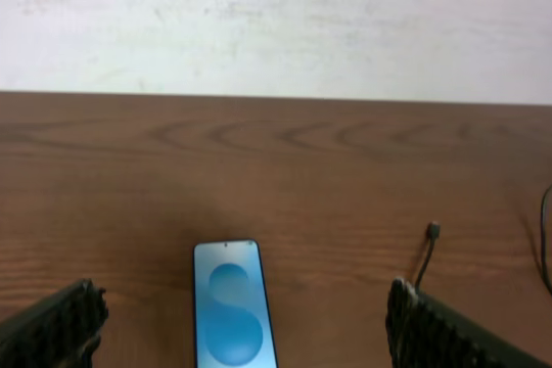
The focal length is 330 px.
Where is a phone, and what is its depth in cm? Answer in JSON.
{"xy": [231, 308], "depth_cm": 33.6}
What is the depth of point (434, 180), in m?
0.504
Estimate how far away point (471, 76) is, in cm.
61.2
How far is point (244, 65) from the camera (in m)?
0.537
